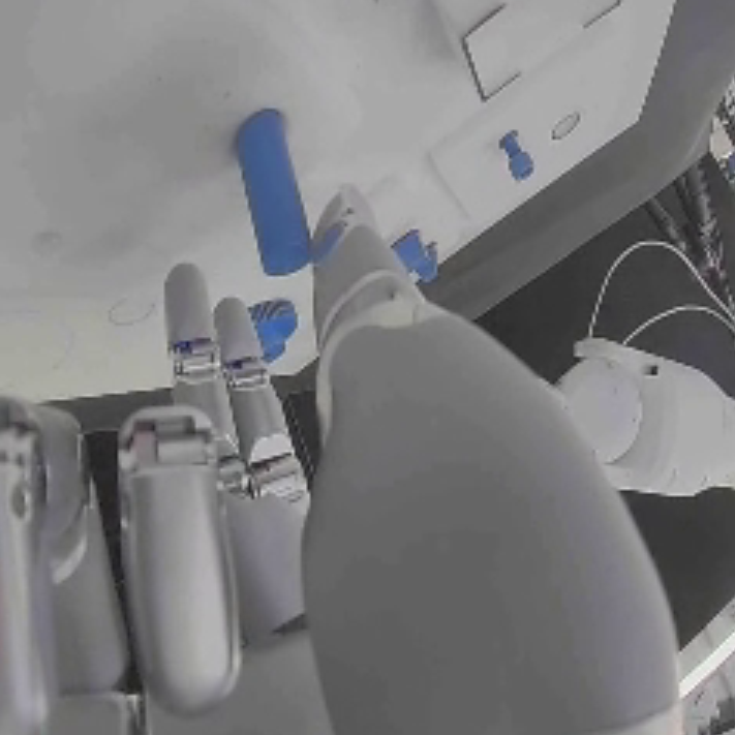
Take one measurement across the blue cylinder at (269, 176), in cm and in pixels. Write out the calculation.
Physical size ≈ 4.4 cm
Edges: (255, 115), (291, 272)
Apparent size = √((291 − 255)² + (272 − 115)²) = 161 px
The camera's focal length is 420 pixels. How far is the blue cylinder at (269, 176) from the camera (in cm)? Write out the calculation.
Depth = focal length × physical size ÷ apparent size = 420 × 4.4 ÷ 161 = 11.5 cm
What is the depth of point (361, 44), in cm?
12.4
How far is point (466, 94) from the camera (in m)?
0.169
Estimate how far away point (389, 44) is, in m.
0.129
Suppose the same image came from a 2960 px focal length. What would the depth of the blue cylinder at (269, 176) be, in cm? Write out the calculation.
Depth = focal length × physical size ÷ apparent size = 2960 × 4.4 ÷ 161 = 80.9 cm
